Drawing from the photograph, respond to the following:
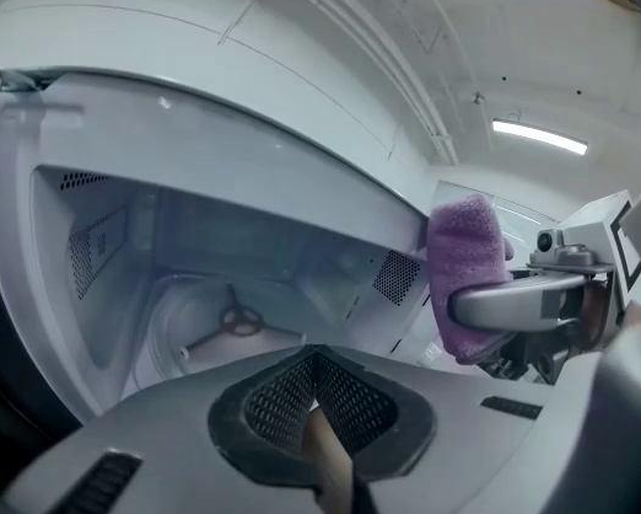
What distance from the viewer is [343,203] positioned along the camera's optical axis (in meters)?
0.09

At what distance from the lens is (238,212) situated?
308 mm

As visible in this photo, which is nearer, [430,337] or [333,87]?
[430,337]

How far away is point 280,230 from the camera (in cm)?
36.4

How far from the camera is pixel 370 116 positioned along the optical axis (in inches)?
80.15

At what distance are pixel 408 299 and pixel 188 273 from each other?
0.35 meters

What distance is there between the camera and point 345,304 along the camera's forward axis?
28.2cm

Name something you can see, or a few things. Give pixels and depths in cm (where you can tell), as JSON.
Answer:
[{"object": "purple cloth", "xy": [468, 267], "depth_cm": 10.0}, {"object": "glass turntable plate", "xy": [193, 333]}]

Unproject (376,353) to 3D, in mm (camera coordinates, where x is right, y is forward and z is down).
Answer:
(78, 235, 133)

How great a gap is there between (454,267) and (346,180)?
0.09 metres

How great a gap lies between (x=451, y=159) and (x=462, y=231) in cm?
387.7

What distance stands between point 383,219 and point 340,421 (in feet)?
0.36

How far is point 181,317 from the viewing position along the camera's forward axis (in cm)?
20.2

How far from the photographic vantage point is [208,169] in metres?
0.05

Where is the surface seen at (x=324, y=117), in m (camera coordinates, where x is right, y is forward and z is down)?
(0.058, 1.733, -1.515)

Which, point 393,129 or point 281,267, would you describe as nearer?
point 281,267

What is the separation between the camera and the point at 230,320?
23.8 cm

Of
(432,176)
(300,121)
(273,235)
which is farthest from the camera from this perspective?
(432,176)
